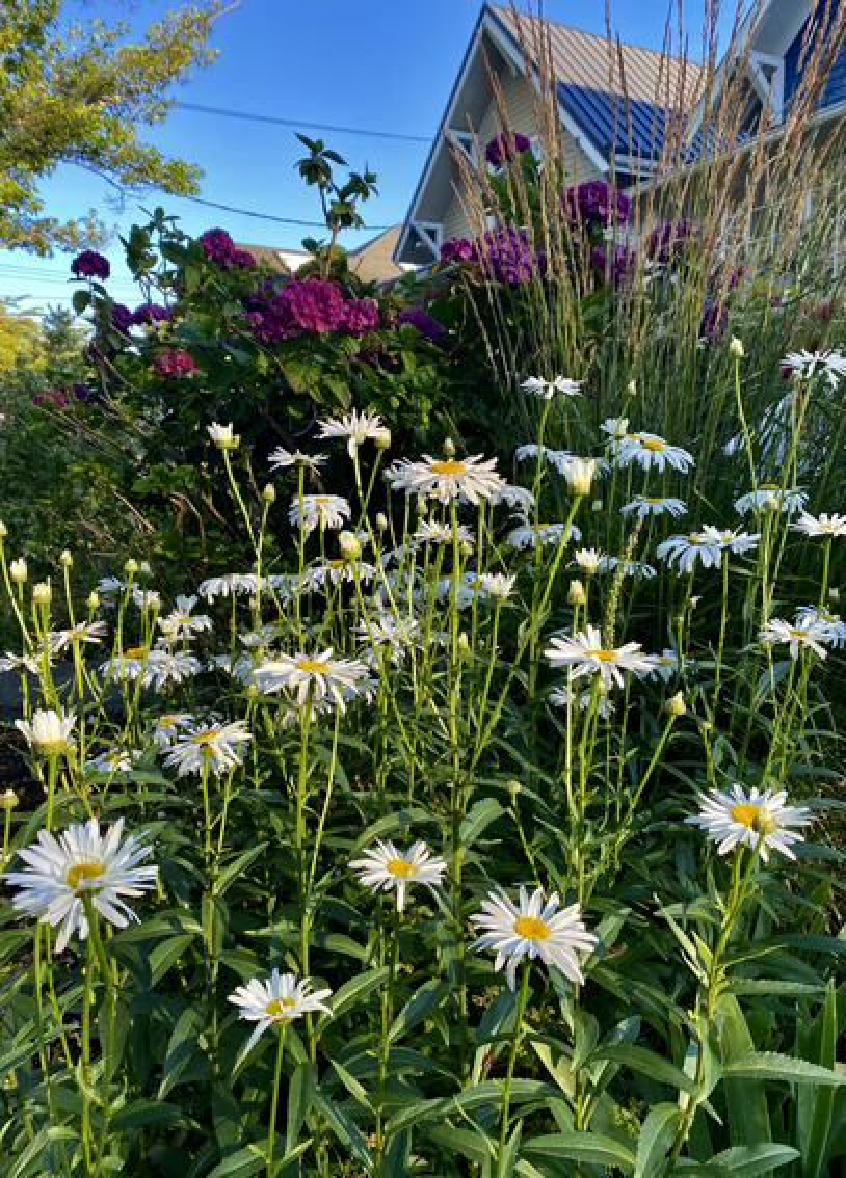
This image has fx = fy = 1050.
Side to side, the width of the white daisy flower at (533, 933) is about 81 mm.
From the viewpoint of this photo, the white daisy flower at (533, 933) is 665 mm away.
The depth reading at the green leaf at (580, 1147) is 714 mm.
